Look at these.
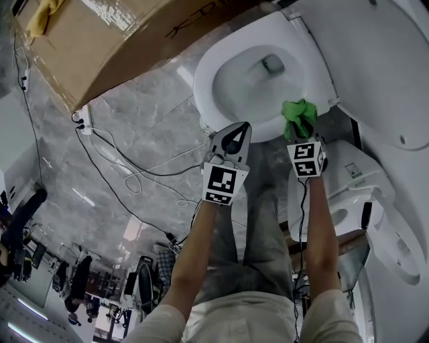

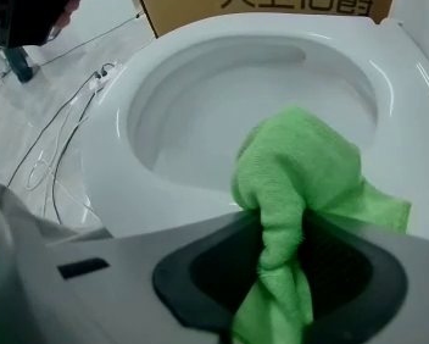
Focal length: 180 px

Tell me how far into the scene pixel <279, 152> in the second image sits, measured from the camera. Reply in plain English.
Its depth is about 9.9 cm.
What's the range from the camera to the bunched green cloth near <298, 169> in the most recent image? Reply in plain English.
Around 9.7 cm.
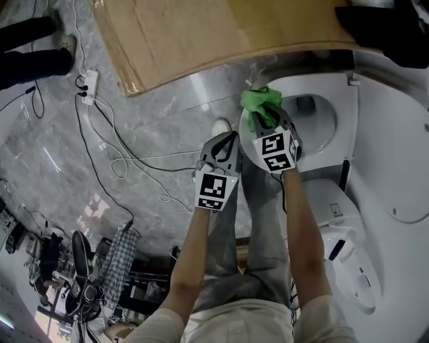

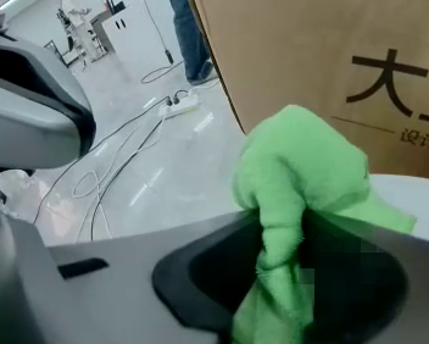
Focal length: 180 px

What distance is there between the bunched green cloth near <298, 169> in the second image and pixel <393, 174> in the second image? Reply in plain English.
Somewhere around 9.2 cm.
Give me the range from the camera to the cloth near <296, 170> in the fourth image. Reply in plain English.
It's 9.0 cm away.
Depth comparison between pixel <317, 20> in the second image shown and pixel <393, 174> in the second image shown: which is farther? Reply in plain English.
The farther one is pixel <317, 20> in the second image shown.
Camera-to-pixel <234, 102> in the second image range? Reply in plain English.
Around 31.9 cm.
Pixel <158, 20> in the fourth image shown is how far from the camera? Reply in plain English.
136.6 cm or so.
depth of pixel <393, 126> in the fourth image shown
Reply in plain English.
It's 14.3 cm away.
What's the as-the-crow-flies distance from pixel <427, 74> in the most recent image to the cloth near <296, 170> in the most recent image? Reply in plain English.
Approximately 16.6 cm.
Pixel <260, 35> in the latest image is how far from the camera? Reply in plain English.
Looks like 17.9 cm.
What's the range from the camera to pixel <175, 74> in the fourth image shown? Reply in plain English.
Roughly 129.5 cm from the viewpoint.
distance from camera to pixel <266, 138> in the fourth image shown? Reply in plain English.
About 9.7 cm.
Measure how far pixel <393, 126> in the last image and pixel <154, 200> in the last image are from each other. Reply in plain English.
75.8 cm or so.
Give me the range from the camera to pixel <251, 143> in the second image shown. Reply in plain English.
11.2 cm or so.
